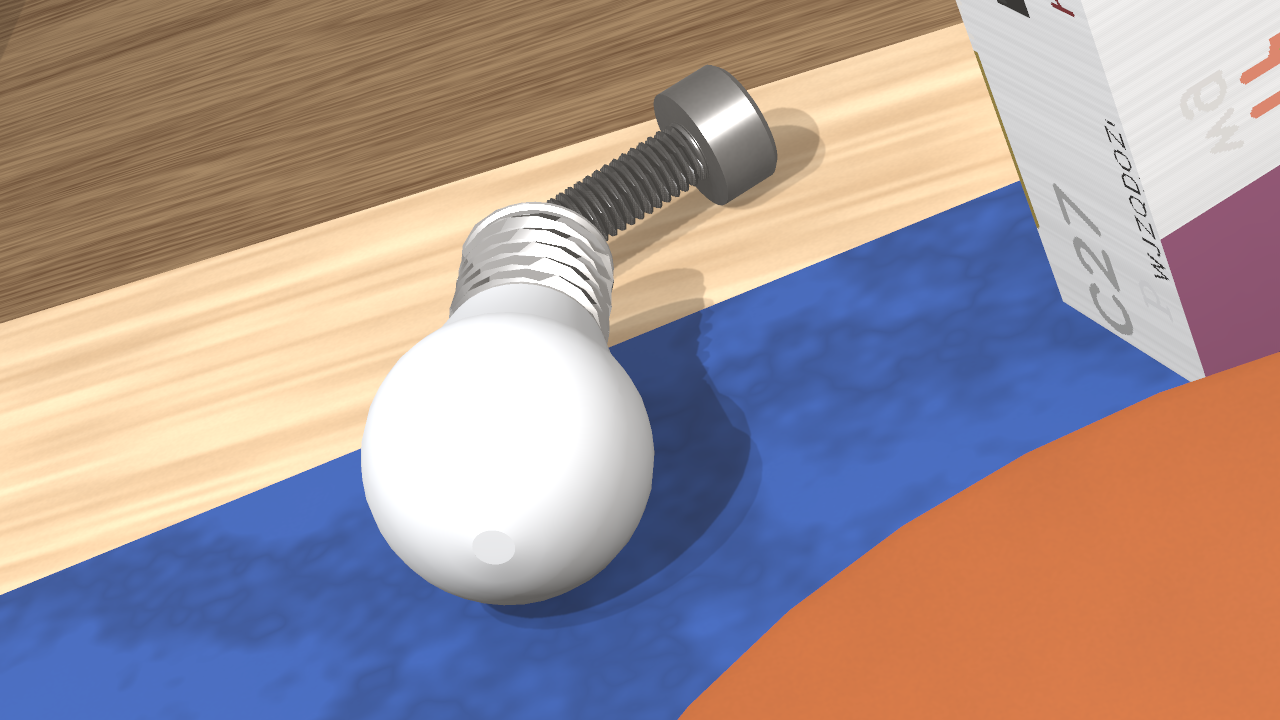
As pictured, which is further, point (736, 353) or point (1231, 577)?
point (736, 353)

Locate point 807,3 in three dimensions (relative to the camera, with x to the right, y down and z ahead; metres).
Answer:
(0.112, -0.239, 1.980)

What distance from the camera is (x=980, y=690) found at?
373mm

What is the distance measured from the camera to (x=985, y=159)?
505 millimetres

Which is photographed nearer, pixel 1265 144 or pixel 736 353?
pixel 1265 144

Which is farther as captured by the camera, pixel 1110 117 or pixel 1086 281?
pixel 1086 281

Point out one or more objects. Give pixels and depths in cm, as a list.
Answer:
- bolt (686, 153): 51.7 cm

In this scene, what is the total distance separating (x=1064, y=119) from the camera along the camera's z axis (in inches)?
16.47

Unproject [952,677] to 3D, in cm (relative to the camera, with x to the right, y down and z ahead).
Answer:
(4.0, 4.0, 37.4)

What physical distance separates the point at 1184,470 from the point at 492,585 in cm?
10.4

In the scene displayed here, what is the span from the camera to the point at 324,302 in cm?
55.1

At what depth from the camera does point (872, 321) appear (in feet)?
1.561

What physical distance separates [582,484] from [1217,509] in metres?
0.093

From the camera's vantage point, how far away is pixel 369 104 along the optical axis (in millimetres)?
2106

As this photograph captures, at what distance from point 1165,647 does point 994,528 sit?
0.093 ft

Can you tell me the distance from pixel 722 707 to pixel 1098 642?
0.048 m

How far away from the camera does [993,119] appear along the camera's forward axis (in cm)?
51.4

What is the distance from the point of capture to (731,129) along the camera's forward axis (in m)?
0.512
